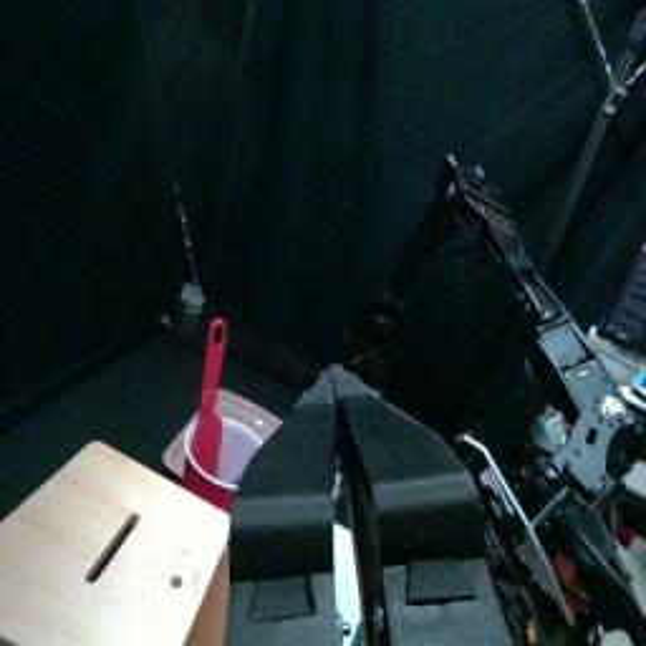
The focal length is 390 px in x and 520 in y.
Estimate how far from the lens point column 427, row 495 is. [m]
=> 0.08
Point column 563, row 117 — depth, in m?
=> 0.85
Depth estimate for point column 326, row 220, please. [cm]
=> 96
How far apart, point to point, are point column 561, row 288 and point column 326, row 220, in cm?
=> 58
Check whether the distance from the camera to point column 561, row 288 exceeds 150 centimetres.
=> No.
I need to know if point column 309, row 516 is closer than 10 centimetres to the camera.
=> Yes.
